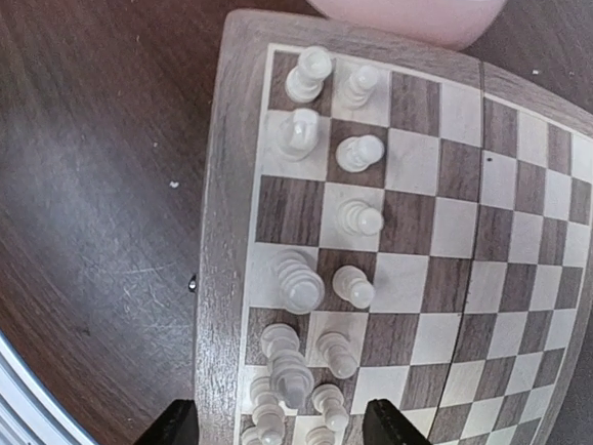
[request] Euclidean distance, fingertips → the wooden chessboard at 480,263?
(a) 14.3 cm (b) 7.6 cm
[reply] (a) 14.3 cm
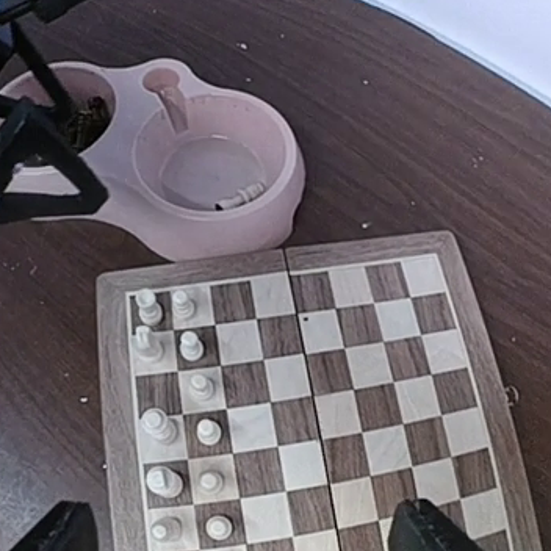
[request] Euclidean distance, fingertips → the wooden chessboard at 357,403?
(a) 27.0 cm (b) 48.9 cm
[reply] (a) 27.0 cm
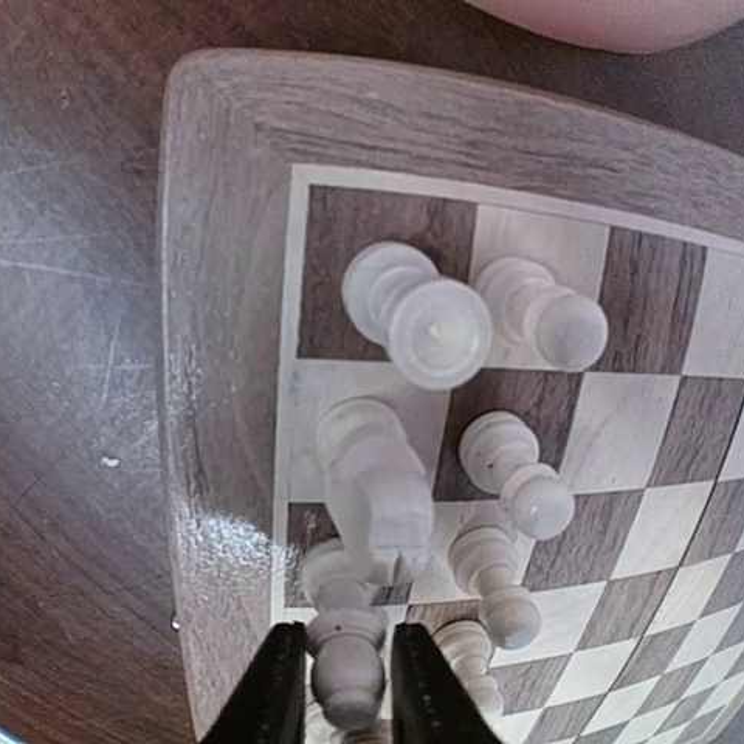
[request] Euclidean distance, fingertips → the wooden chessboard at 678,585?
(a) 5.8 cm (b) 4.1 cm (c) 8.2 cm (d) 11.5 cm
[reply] (d) 11.5 cm
